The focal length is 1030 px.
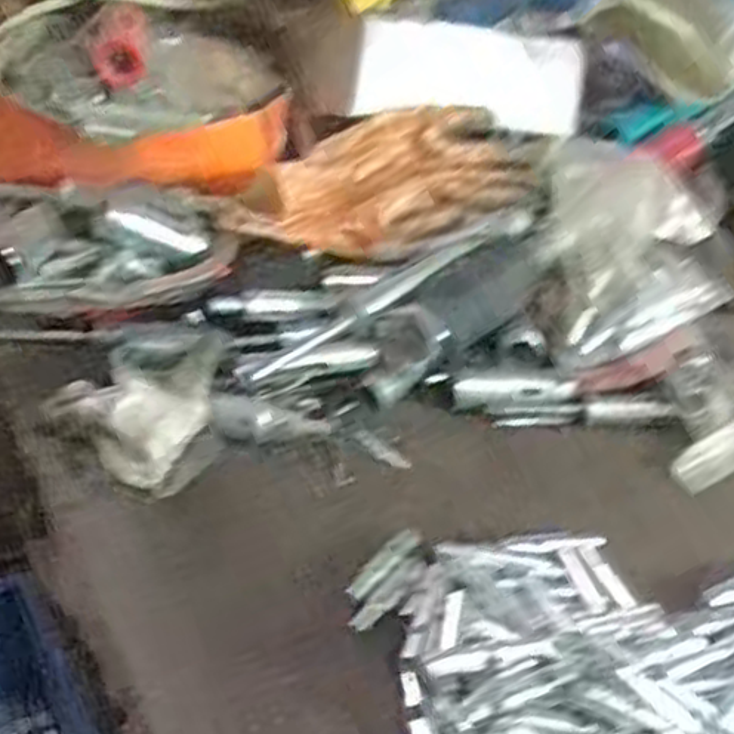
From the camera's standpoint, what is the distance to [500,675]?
0.418 meters

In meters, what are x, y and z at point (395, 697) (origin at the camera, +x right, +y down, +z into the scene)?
(0.012, 0.138, 0.424)

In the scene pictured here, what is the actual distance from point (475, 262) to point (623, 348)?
0.326ft

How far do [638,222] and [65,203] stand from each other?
34.3cm

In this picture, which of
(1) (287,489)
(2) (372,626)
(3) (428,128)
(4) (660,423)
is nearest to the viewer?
(2) (372,626)

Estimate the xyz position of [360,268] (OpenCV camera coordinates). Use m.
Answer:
(-0.004, -0.059, 0.624)

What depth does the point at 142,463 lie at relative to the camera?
1.677ft

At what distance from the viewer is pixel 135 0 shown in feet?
2.125

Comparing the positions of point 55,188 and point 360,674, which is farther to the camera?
point 55,188

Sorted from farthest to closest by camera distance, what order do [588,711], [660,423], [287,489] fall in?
[660,423] → [287,489] → [588,711]

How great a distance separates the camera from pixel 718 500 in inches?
22.09

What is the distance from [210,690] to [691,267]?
0.377m

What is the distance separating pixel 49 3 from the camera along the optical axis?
25.58 inches

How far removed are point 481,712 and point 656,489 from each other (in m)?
0.207

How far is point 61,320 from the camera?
60.6cm

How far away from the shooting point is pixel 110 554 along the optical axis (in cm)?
50.9

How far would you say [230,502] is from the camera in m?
0.527

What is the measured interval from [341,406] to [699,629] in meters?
0.228

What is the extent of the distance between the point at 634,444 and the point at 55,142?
0.370 meters

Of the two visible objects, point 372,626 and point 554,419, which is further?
point 554,419

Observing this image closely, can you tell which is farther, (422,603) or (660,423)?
(660,423)

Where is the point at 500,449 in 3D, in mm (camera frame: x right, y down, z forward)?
(75, 46, 579)

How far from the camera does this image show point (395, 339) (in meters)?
0.581
